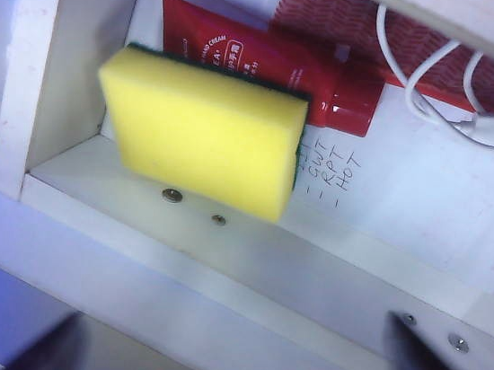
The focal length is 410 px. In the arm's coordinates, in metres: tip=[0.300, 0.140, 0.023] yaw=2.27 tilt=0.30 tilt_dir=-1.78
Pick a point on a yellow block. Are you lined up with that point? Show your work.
Yellow block: at (212, 134)
Spot straight below the gripper: (311, 143)
Gap right in the image ~ -0.041 m
Gap up in the image ~ 0.016 m
Image right, in the arm's axes = (cos(yaw), sin(yaw)) = (cos(2.27), sin(2.27)) = (-0.644, 0.765)
Image up, in the arm's axes = (-sin(yaw), cos(yaw)) = (-0.765, -0.644)
Move = gap right * image right + gap up * image up = -0.041 * (-0.644, 0.765) + 0.016 * (-0.765, -0.644) = (0.014, -0.042) m
New position = tip + move = (0.300, 0.140) + (0.014, -0.042) = (0.314, 0.098) m
Length of the move = sqrt(0.014**2 + (-0.042)**2) = 0.044 m
Lined up (within 0.02 m)? 0.044 >= 0.02, so no
